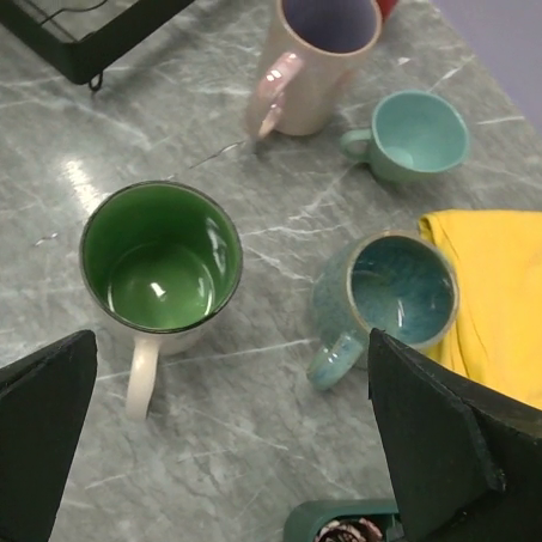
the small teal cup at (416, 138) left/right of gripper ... Right
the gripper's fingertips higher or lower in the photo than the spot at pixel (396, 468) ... Higher
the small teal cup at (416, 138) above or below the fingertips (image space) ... Above
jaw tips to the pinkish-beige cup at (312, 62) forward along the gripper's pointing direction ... 28.6 cm
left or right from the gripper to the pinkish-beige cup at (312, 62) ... Right
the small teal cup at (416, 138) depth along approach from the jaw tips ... 32.5 cm
